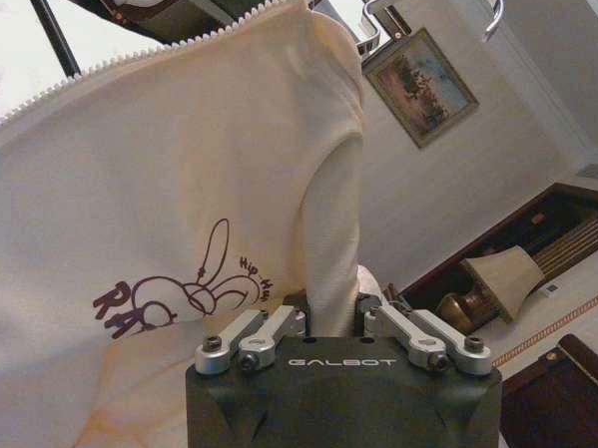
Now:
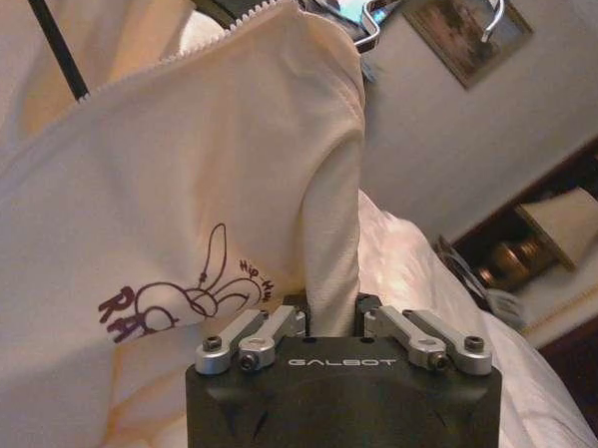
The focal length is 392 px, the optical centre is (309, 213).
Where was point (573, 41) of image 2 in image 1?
[512, 115]
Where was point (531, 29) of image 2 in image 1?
[476, 100]
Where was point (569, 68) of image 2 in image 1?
[509, 138]
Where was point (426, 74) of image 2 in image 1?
[384, 131]
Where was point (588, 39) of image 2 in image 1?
[524, 115]
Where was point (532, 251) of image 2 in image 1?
[475, 304]
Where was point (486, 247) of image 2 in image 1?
[432, 299]
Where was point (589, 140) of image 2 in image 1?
[525, 203]
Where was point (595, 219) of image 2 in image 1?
[530, 275]
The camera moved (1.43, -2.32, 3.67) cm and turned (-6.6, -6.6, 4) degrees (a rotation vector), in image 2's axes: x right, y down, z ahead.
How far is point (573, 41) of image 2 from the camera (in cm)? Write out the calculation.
Same point in image 1: (512, 115)
Lens distortion: small
Without the rotation = (512, 115) rotated by (6.6, 6.6, -4) degrees = (573, 39)
Parallax in y = 39 - 41 = -2 px, too small to triangulate
Estimated depth ~ 297.5 cm
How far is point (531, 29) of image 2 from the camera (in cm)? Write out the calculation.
Same point in image 1: (476, 100)
Lens distortion: small
Without the rotation = (476, 100) rotated by (6.6, 6.6, -4) degrees = (530, 26)
Parallax in y = 26 - 29 = -3 px, too small to triangulate
Estimated depth ~ 299.6 cm
